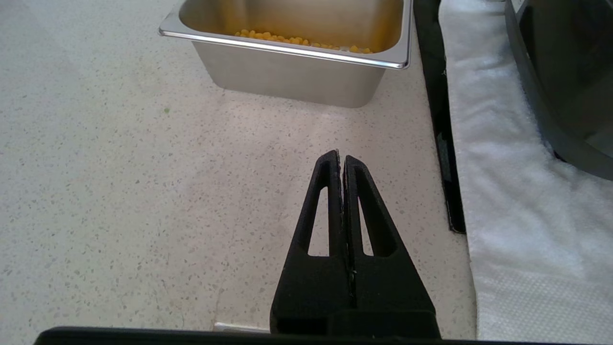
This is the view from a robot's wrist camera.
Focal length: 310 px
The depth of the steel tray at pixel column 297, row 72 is 13.3 inches.
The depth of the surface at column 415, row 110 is 15.5 inches.
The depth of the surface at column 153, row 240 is 11.6 inches.
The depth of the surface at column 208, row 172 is 13.2 inches.
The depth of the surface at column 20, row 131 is 14.2 inches.
